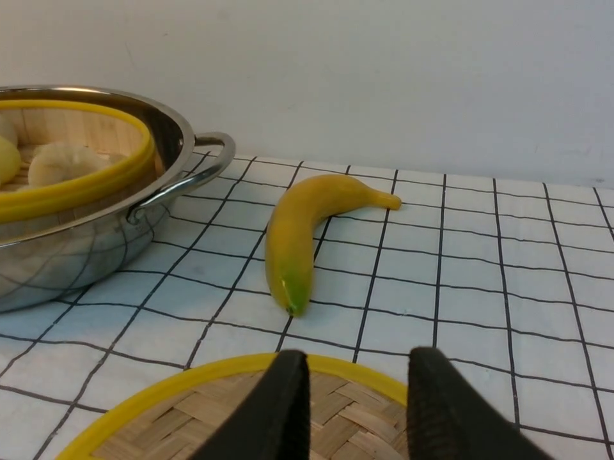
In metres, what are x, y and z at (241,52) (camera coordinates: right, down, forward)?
(-0.055, -0.151, 0.500)

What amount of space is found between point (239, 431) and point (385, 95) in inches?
17.36

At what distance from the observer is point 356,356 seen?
1.072ft

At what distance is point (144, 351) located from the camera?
13.21 inches

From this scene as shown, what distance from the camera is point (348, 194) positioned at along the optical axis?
1.493ft

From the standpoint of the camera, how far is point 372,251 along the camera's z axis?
16.42 inches

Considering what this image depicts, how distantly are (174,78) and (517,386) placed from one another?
38.9 centimetres

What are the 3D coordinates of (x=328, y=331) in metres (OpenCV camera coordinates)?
(0.013, 0.061, 0.344)

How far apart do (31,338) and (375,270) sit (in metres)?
0.215

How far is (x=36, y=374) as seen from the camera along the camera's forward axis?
32.3cm

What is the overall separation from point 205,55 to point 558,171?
0.322 meters

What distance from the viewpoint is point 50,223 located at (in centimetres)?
34.4

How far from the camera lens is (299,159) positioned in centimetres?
54.7

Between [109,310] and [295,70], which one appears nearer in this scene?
[109,310]

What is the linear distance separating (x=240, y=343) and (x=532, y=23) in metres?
0.321

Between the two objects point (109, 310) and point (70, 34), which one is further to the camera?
point (70, 34)

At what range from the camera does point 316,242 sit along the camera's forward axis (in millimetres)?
429

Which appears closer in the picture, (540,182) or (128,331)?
(128,331)

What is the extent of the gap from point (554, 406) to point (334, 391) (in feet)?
0.373

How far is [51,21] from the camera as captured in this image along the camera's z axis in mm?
523

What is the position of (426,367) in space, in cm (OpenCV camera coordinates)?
(2.2, 2.5, 10.3)
